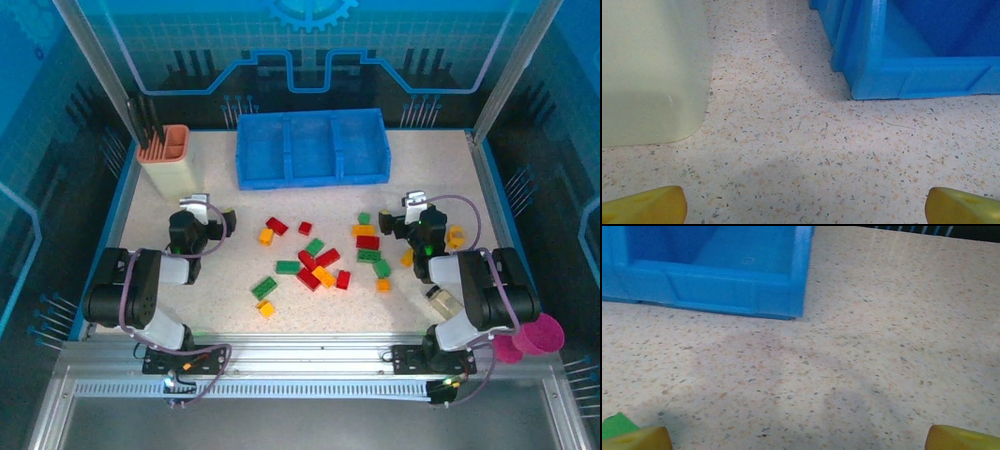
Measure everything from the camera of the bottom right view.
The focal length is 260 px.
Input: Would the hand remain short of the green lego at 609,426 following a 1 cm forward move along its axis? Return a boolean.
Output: true
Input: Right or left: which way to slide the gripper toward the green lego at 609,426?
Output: Left, judging by the image.
